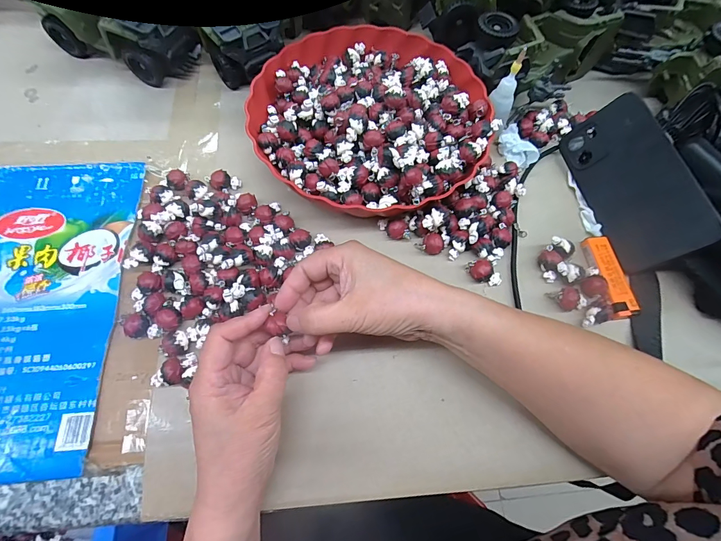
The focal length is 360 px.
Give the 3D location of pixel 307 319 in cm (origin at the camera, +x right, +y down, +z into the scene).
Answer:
(-3.5, 3.3, 24.0)

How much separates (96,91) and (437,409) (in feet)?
1.713

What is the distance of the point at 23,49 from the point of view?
1.493 ft

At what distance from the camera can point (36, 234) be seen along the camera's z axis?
34.4 cm

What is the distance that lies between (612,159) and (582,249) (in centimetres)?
9.4

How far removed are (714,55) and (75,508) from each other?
0.738m

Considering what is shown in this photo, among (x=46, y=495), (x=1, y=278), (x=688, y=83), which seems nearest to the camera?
(x=46, y=495)

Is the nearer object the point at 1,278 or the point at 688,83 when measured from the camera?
the point at 1,278

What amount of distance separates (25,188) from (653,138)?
0.618 m

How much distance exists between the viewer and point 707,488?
209mm

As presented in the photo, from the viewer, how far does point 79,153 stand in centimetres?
38.6

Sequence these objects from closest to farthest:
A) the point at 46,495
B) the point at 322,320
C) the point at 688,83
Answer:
the point at 322,320 → the point at 46,495 → the point at 688,83

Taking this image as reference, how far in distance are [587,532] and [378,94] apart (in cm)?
37.8

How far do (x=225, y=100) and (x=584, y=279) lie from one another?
0.438 metres

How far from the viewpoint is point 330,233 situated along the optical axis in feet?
1.210

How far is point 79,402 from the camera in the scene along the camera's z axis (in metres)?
0.285

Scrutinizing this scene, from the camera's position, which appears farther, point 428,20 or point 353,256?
point 428,20

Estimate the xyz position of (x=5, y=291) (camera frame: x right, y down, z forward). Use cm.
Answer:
(-31.6, 1.9, 32.0)

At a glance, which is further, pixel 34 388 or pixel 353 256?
pixel 34 388

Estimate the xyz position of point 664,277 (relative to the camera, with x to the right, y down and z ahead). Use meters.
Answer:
(0.286, 0.006, 0.338)

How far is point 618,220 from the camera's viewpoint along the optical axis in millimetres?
348

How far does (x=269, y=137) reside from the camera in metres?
0.342

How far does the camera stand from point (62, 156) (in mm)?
383
